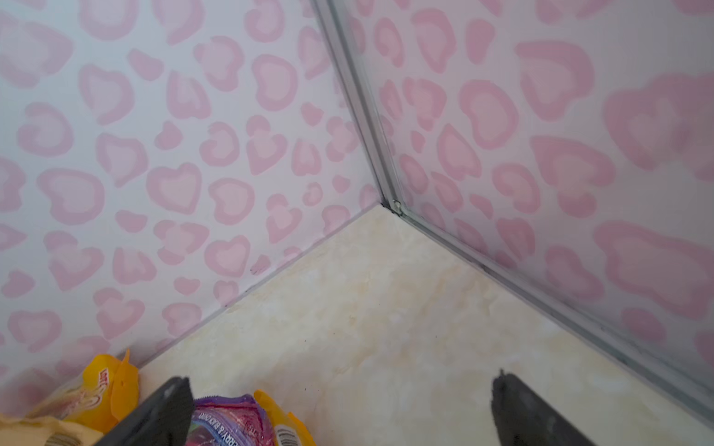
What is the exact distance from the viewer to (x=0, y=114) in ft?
1.070

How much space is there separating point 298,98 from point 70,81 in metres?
0.278

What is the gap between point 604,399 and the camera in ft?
0.814

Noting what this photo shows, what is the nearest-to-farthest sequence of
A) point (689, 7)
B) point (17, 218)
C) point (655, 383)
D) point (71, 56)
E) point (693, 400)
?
point (689, 7) < point (693, 400) < point (655, 383) < point (71, 56) < point (17, 218)

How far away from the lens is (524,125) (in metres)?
0.296

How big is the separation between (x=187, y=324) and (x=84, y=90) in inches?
13.74

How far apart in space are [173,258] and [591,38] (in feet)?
1.750

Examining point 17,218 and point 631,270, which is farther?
point 17,218

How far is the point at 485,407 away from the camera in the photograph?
0.270 metres

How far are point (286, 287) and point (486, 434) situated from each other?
31.5cm

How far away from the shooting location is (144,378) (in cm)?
43.9

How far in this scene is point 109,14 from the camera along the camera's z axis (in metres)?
0.339

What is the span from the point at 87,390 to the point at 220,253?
0.228 metres

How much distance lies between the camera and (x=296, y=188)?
1.694 feet

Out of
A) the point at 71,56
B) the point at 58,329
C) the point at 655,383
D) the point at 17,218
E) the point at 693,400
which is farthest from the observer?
the point at 58,329

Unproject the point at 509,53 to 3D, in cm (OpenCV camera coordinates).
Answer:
(13.0, -13.6, 27.1)

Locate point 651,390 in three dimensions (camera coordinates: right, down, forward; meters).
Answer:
(0.216, 0.115, 0.243)

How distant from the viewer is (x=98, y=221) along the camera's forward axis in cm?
40.2

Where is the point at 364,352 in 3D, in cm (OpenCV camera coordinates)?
(0.7, 13.5, 34.9)

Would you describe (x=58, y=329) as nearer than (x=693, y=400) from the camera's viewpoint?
No

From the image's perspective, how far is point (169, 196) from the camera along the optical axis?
1.418ft

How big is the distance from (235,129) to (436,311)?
35.7cm
